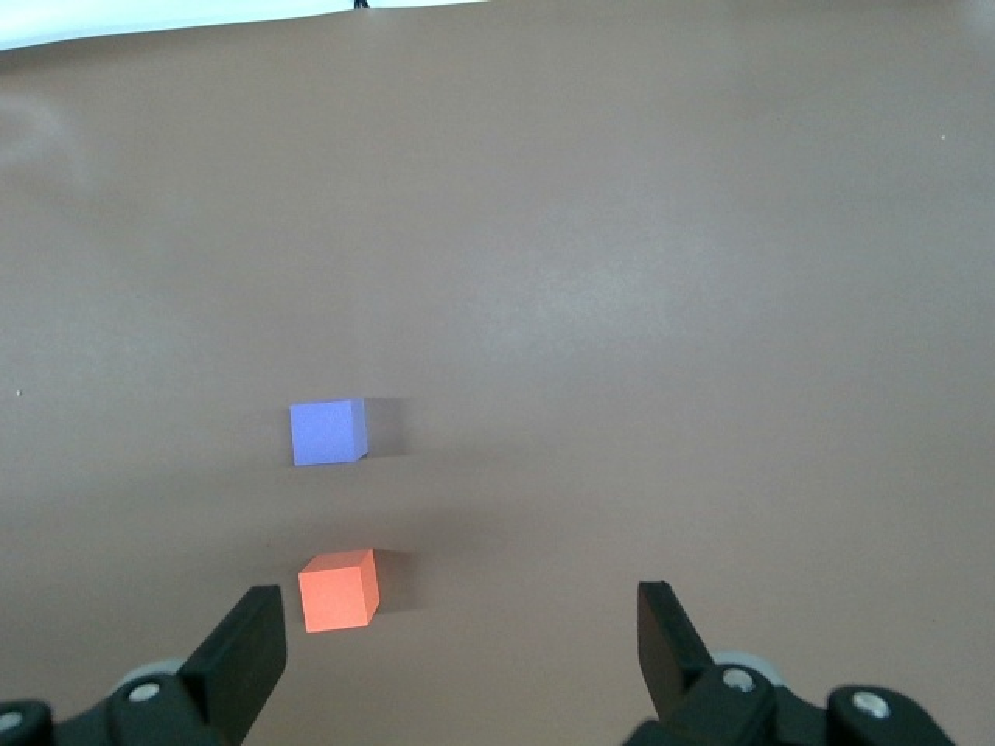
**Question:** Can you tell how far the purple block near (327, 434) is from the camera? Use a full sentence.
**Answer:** Relative to the camera, the purple block near (327, 434) sits at a depth of 581 mm.

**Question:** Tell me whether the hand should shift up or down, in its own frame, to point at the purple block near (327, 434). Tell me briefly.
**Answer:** Move down.

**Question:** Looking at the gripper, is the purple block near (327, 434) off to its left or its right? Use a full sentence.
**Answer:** From the hand's current position, the purple block near (327, 434) is to the left.

